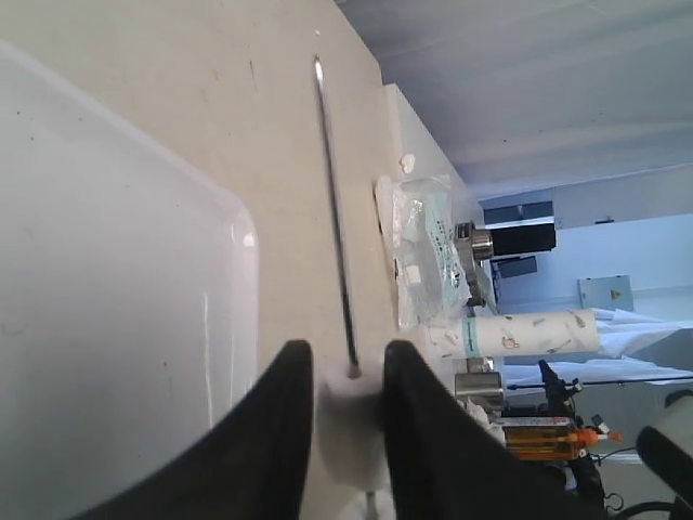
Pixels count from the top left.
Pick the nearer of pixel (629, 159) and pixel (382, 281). pixel (382, 281)
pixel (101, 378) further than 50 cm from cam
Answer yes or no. No.
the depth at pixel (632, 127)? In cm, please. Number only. 140.7
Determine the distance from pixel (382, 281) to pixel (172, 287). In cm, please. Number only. 40.5
